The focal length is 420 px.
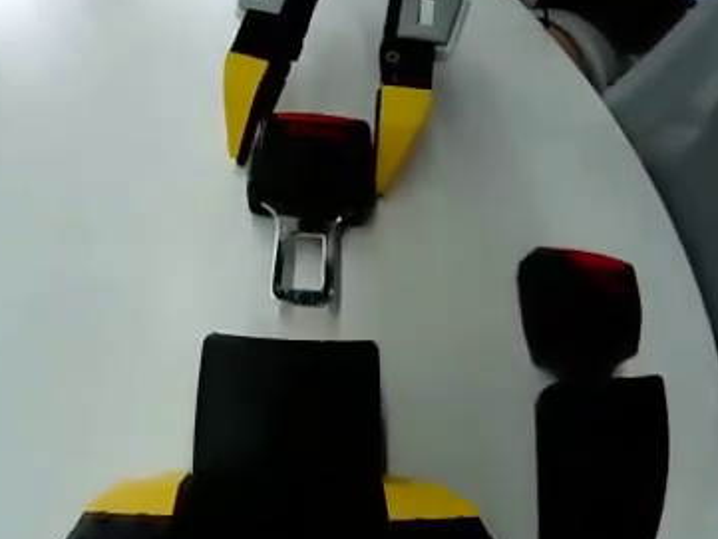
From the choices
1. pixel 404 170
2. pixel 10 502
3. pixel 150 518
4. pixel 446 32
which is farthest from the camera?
pixel 404 170

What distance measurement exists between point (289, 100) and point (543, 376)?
0.599 feet

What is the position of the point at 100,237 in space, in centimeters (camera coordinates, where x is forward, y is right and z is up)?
(15.2, -10.7, 1.4)

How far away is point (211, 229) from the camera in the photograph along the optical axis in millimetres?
164

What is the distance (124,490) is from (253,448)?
0.035m

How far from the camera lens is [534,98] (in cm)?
25.9

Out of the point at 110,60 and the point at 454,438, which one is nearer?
the point at 454,438

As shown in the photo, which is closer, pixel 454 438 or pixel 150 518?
pixel 150 518

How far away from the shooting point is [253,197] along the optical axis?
0.521 feet

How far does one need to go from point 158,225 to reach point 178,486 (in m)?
0.110

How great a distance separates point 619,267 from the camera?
158 mm

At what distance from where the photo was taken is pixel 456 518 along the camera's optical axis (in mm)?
82

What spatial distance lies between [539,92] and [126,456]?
320 millimetres

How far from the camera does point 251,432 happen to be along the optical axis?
3.82 inches

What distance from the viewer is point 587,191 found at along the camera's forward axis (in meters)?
0.222

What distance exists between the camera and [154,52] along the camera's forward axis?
0.220 meters

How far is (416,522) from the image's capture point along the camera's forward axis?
8.1 cm

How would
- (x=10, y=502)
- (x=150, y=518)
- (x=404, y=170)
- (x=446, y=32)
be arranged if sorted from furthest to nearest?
(x=404, y=170), (x=446, y=32), (x=10, y=502), (x=150, y=518)

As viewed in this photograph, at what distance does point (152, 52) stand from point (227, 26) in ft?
0.185

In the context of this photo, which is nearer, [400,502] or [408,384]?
[400,502]

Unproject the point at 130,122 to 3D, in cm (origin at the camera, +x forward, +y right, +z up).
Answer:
(18.6, -11.6, 7.9)

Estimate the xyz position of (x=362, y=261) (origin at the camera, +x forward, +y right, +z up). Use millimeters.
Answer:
(169, 2, 3)

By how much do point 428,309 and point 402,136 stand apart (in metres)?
0.072
